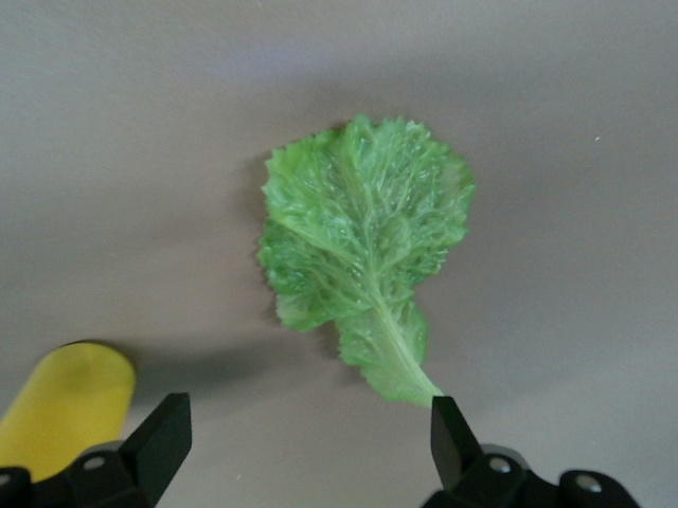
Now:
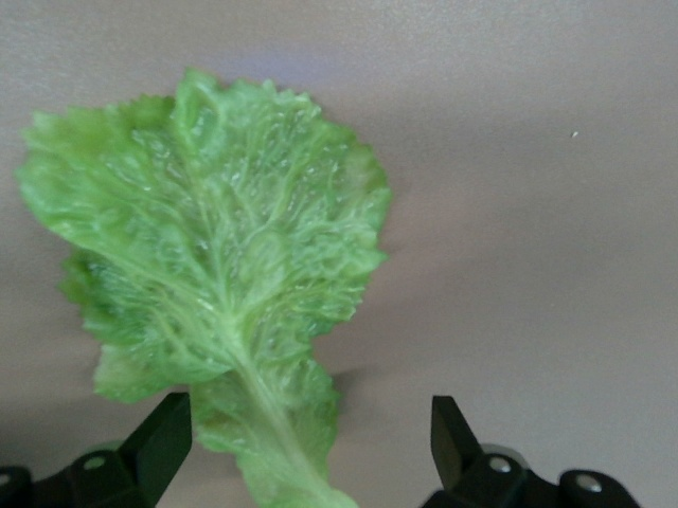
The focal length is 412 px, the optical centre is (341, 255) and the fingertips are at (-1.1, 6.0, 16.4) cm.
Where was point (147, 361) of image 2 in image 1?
[309, 304]
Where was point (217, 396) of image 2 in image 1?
[358, 326]
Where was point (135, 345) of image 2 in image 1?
[297, 294]
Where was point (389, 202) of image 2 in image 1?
[474, 194]
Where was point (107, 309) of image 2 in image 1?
[280, 270]
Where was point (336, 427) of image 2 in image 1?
[426, 346]
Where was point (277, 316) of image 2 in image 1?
[391, 272]
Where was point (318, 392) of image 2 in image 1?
[416, 323]
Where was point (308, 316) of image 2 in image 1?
[409, 272]
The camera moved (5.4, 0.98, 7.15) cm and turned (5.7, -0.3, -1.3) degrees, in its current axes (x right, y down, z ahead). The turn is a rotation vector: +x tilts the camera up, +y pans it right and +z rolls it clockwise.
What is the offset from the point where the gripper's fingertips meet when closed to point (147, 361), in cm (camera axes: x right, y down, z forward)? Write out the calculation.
In image 1: (309, 304)
Lens distortion: small
With the camera's turn undone = (309, 304) rotated by (-5.7, 0.3, 1.3) degrees = (309, 345)
Shift in x = 309 - 147 = 162 px
Pixels from centre = 309 - 341 = -32 px
Depth = (focal length * move right - pixels from centre * move ahead) / shift = (412 * 5.4 - (-32) * 7.15) / 162 = (2224.8 - (-228.8)) / 162 = 2453.6 / 162 = 15.1 cm
Right of the camera = (x - centre x) * depth / focal length = (147 - 341) * 15.1 / 412 = -7.1 cm
Down from the camera = (y - centre y) * depth / focal length = (361 - 255) * 15.1 / 412 = 3.9 cm
From the fingertips = (right, down, depth) - fingertips = (-7.1, 3.9, 15.1) - (-1.1, 6.0, 16.4) = (-6.0, -2.1, -1.3) cm
Would the fingertips close on that exact spot? no
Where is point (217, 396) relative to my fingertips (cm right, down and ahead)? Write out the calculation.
In image 1: (358, 326)
Lens distortion: small
With the camera's turn undone = (358, 326) rotated by (-5.7, 0.3, 1.3) degrees = (358, 370)
Shift in x = 358 - 217 = 141 px
Pixels from centre = 358 - 341 = 17 px
Depth = (focal length * move right - pixels from centre * move ahead) / shift = (412 * 5.4 - 17 * 7.15) / 141 = (2224.8 - 121.55) / 141 = 2103.25 / 141 = 14.9 cm
Right of the camera = (x - centre x) * depth / focal length = (217 - 341) * 14.9 / 412 = -4.5 cm
Down from the camera = (y - centre y) * depth / focal length = (396 - 255) * 14.9 / 412 = 5.1 cm
From the fingertips = (right, down, depth) - fingertips = (-4.5, 5.1, 14.9) - (-1.1, 6.0, 16.4) = (-3.4, -0.9, -1.5) cm
Would the fingertips close on that exact spot? maybe
